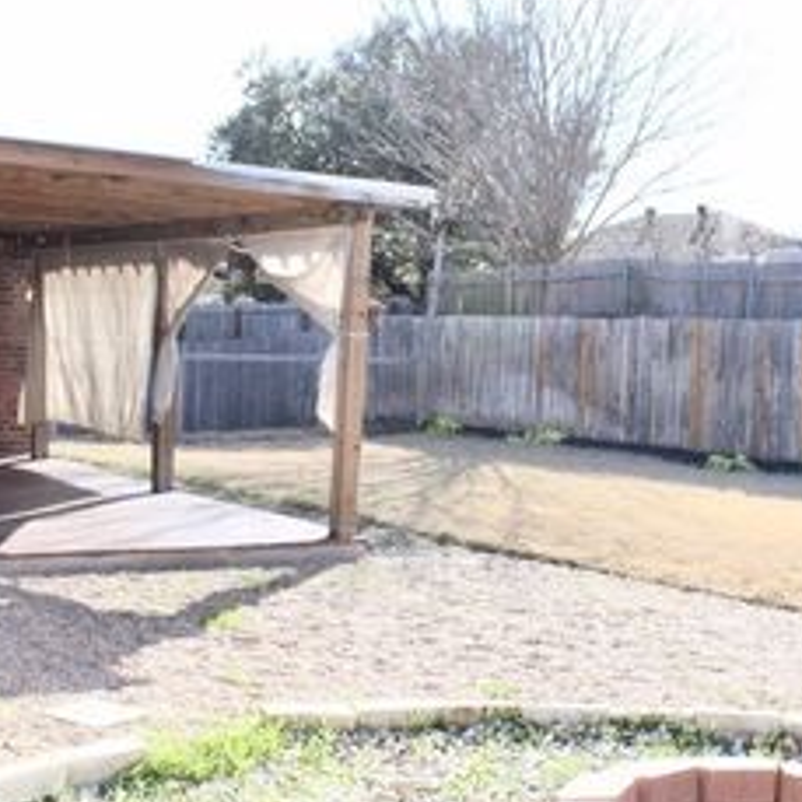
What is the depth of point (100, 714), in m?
4.746
